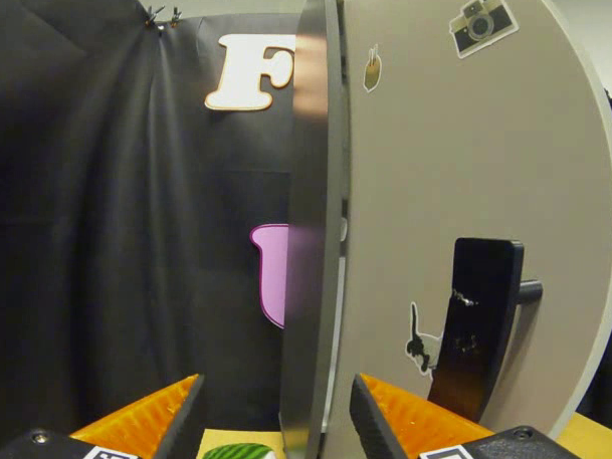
Which has more distance from the camera: pixel (272, 184) or pixel (373, 141)? Pixel (272, 184).
Which has more distance from the camera: pixel (377, 142) or pixel (166, 78)? Pixel (166, 78).
Which has more distance from the camera: pixel (468, 96) or pixel (58, 411)? Pixel (58, 411).
